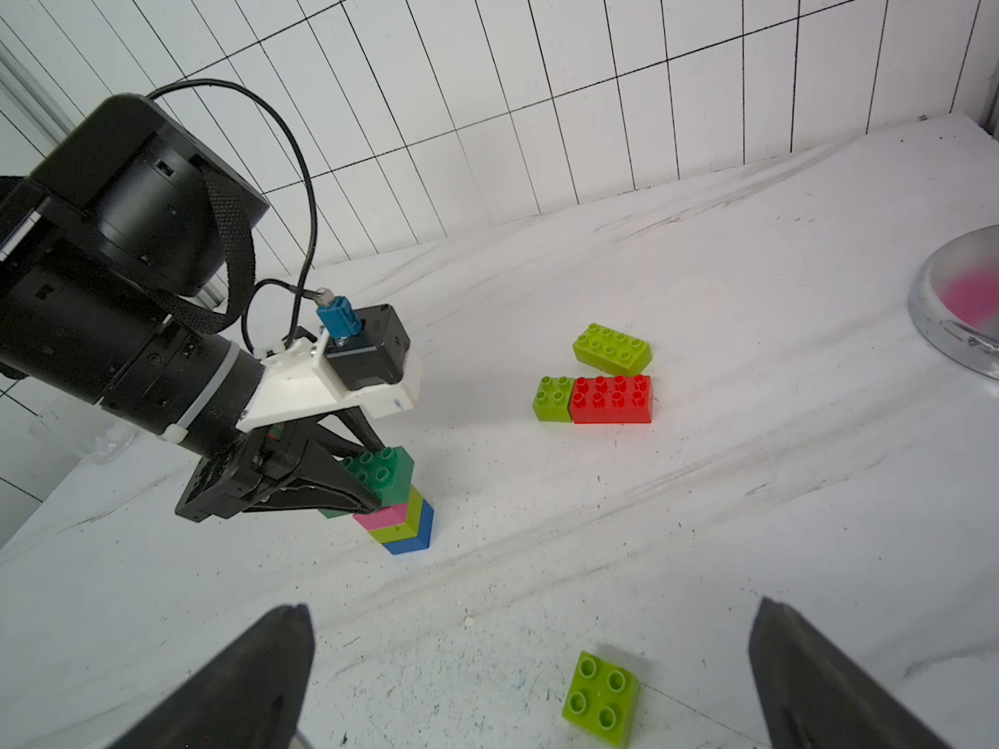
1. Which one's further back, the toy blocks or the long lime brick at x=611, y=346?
the long lime brick
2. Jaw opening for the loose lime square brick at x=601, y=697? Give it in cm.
about 3.5 cm
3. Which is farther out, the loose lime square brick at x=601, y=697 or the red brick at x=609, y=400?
the red brick
